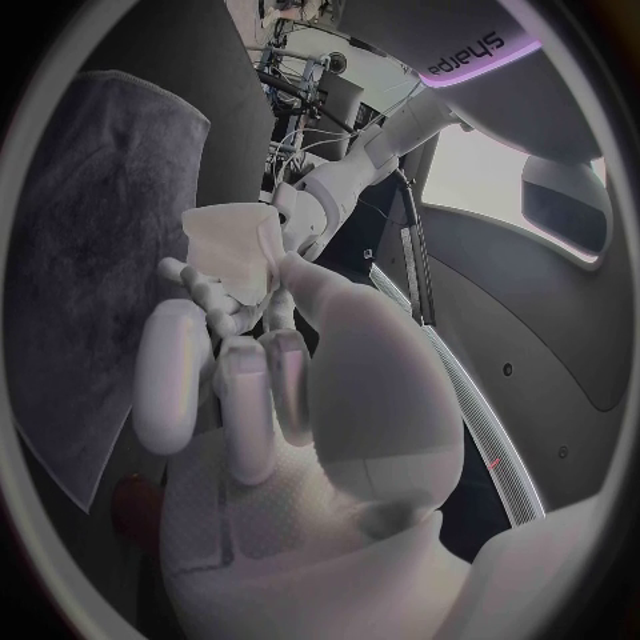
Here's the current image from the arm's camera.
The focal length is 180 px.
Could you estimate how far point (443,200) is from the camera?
about 140.0 cm
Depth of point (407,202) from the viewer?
about 63.7 cm
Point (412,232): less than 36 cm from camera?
no
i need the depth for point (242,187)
about 41.4 cm
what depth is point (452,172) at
about 123.5 cm
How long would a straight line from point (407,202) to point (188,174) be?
about 76.4 cm
